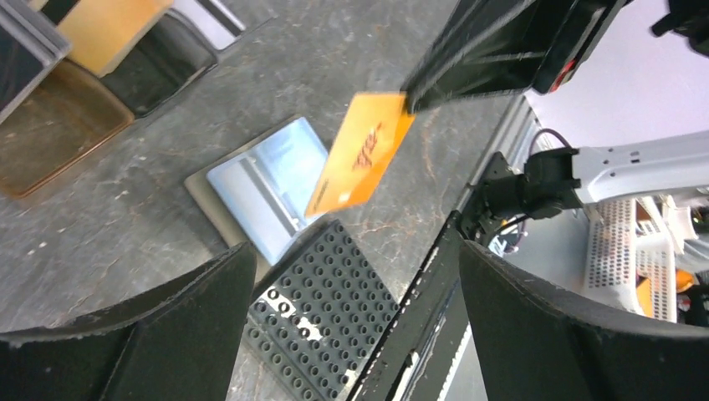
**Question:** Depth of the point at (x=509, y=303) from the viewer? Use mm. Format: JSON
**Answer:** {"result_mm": 97}

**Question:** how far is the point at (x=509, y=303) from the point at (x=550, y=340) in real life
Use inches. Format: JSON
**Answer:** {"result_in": 0.8}

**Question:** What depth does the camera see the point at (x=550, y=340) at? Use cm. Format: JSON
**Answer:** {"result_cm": 7.6}

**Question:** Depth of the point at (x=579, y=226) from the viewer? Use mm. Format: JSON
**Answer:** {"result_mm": 821}

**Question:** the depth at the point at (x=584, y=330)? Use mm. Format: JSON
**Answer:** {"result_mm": 65}

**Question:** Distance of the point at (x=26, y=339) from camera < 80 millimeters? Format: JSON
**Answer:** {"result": true}

